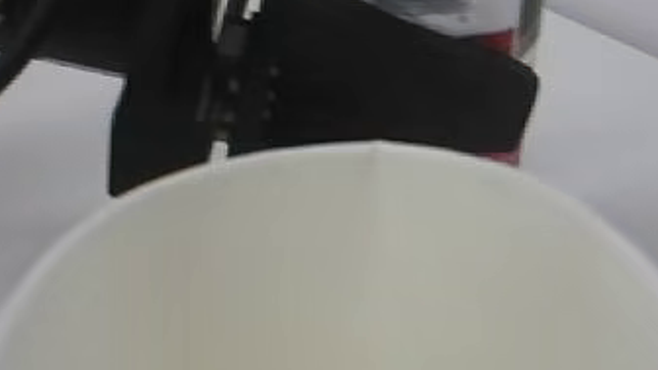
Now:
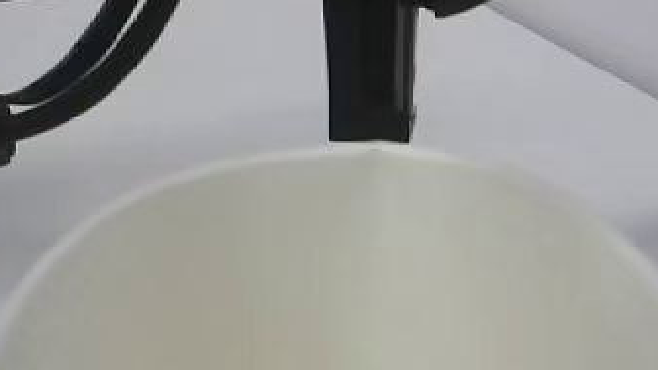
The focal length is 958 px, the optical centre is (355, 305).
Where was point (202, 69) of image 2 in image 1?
hidden
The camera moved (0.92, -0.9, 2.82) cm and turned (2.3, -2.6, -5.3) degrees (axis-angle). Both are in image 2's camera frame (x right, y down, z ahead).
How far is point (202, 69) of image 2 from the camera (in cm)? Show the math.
Match in image 1: hidden, so can't triangulate
Depth: about 53.9 cm
